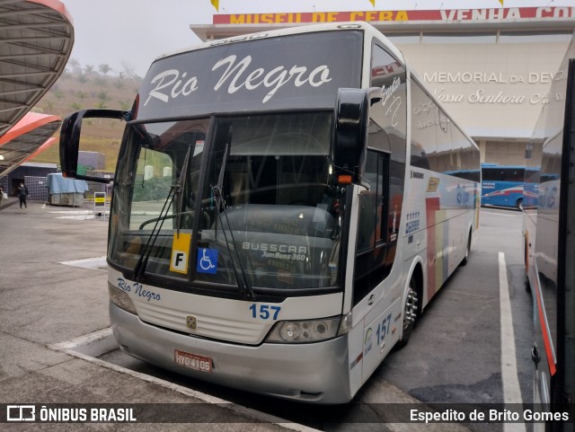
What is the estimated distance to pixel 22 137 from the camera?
2875 cm

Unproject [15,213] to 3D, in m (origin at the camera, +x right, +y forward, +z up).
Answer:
(-15.04, 23.31, 0.15)

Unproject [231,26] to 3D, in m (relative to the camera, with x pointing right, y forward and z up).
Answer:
(-5.96, 44.72, 20.13)

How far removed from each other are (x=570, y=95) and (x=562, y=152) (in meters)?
0.29

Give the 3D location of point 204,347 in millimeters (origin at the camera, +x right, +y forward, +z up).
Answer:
(-661, 3348, -1043)

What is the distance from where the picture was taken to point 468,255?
39.9 feet

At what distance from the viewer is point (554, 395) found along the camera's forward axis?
2.16 m

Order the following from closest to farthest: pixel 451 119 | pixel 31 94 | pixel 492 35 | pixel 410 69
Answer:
1. pixel 410 69
2. pixel 451 119
3. pixel 31 94
4. pixel 492 35

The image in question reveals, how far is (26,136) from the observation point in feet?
95.2

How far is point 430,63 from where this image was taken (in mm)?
41844

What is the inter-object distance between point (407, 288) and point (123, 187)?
327 cm

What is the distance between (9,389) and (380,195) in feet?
12.1

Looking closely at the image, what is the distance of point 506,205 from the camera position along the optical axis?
107ft

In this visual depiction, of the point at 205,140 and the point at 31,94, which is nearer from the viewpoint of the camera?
the point at 205,140

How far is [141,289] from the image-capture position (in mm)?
3680

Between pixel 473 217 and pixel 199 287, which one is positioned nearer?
pixel 199 287

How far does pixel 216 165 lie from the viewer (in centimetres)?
343

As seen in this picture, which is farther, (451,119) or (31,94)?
(31,94)

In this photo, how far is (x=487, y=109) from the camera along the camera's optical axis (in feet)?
134

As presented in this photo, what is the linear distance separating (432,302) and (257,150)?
213 inches

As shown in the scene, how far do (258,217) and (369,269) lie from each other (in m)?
1.07

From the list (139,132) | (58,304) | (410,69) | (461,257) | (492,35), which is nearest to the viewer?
(139,132)

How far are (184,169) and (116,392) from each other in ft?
6.48
